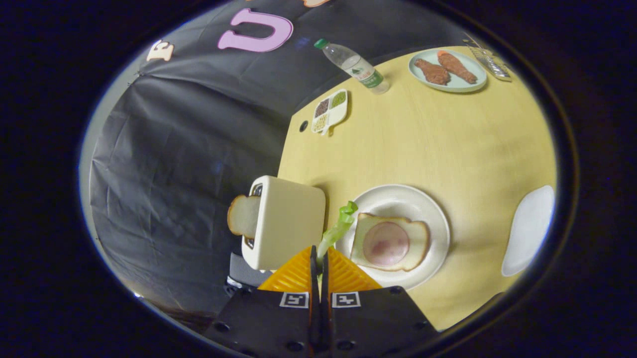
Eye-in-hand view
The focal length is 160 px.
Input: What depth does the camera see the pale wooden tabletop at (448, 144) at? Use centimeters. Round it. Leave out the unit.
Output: 21
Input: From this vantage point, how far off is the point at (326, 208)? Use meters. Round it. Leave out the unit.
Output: 0.39
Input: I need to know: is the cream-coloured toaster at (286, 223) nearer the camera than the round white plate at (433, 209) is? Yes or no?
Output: No
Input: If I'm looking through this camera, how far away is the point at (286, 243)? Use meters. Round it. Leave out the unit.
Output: 0.30
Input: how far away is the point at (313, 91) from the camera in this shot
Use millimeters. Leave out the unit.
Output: 636
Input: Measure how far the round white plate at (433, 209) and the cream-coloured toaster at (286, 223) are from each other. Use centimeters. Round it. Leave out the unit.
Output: 26
